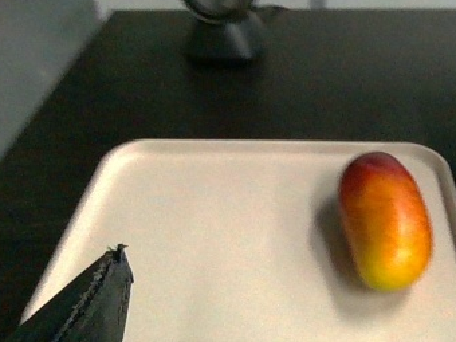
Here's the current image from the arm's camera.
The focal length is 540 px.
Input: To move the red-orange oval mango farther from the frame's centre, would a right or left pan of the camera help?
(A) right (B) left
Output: B
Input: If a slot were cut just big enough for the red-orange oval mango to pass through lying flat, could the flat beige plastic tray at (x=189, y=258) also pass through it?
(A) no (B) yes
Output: A
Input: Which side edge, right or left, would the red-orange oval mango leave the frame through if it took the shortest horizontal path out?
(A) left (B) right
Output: B
